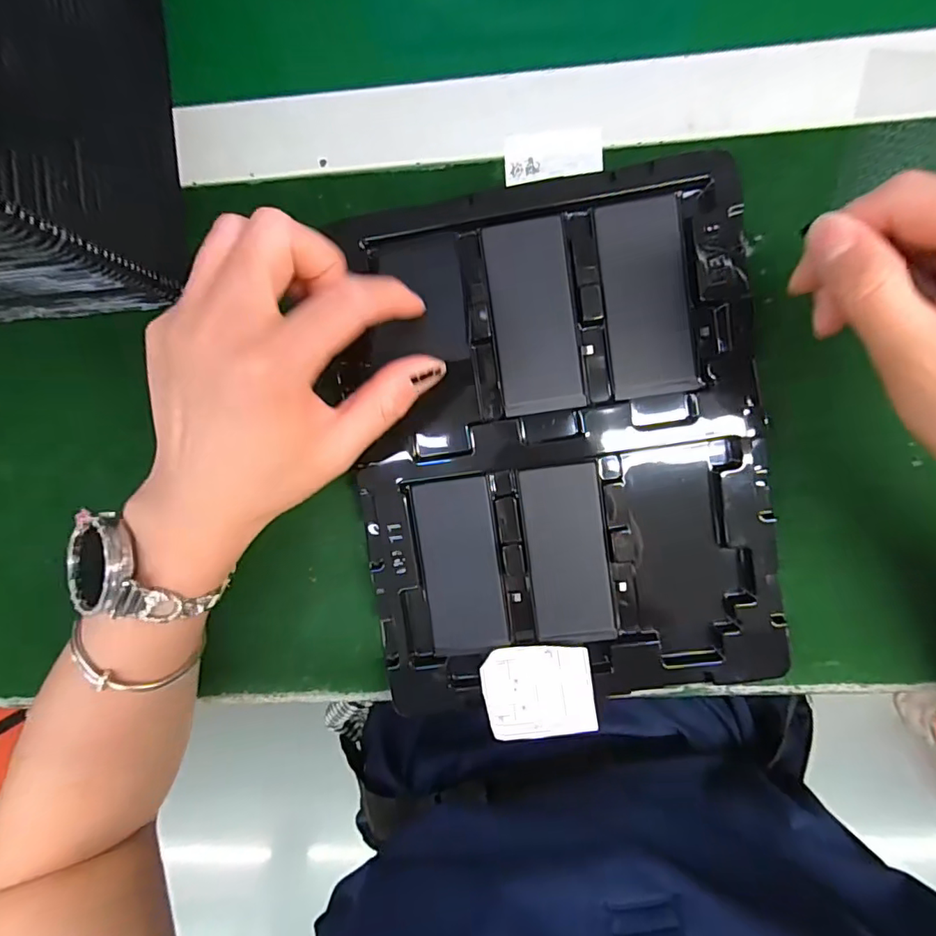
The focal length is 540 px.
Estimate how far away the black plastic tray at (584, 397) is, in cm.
28.9
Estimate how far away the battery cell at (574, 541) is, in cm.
29.6
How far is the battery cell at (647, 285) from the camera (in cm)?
27.9
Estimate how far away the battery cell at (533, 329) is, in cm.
28.5
